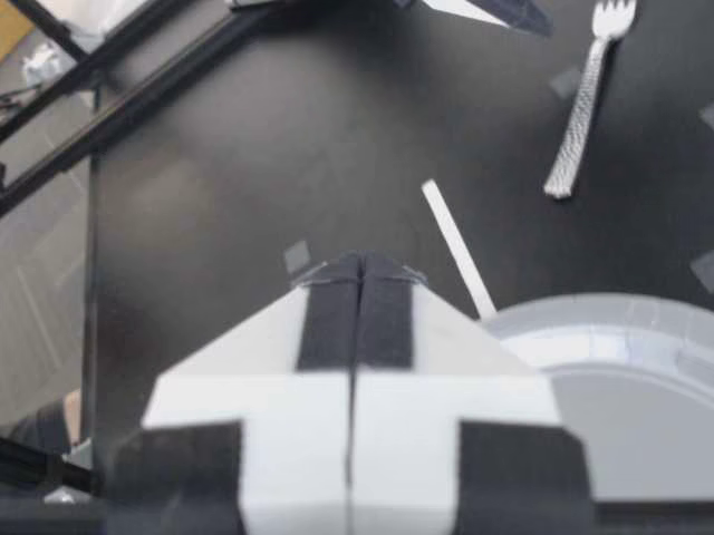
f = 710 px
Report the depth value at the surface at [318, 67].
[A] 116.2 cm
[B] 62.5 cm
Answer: [B] 62.5 cm
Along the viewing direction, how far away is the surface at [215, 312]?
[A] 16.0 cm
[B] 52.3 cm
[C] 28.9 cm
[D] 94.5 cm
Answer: [B] 52.3 cm
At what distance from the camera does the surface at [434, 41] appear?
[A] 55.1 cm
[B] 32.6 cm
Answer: [A] 55.1 cm
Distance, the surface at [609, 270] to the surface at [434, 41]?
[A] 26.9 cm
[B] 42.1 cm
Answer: [A] 26.9 cm
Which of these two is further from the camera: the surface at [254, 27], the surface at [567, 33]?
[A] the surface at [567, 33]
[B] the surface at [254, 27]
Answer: [B] the surface at [254, 27]
